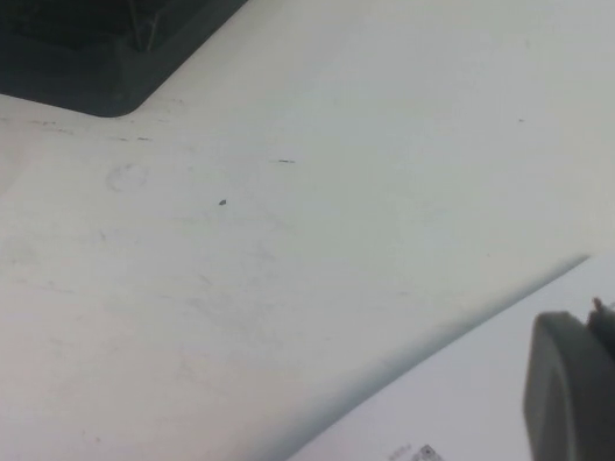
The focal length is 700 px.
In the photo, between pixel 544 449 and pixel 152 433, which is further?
pixel 152 433

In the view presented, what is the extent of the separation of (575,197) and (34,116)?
0.30m

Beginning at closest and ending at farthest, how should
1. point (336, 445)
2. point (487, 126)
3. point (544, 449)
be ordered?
point (544, 449), point (336, 445), point (487, 126)

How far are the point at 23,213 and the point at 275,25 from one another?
249 millimetres

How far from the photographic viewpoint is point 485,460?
0.23 m

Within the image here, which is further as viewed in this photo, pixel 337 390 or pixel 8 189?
pixel 8 189

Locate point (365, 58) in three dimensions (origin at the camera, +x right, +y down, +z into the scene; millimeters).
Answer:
(39, -116, 474)

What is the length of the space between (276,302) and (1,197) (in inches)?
5.93

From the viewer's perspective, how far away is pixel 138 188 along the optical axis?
35.5 centimetres

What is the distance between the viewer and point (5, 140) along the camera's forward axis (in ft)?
1.25

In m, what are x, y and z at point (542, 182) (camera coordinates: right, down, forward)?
(0.123, -0.026, 0.371)

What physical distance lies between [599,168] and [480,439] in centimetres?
20.3

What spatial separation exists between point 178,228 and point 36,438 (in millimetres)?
117

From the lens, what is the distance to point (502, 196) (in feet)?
1.18

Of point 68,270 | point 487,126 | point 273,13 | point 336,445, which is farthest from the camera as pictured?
point 273,13

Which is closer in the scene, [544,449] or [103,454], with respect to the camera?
[544,449]

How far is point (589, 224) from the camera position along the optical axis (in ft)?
1.13

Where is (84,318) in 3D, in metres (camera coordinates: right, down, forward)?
(-0.091, 0.036, 0.289)

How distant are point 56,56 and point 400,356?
265 millimetres

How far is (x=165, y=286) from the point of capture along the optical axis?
304 millimetres

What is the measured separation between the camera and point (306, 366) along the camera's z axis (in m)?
0.27

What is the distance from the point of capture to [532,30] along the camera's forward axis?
20.35 inches

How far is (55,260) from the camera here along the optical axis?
0.31 metres
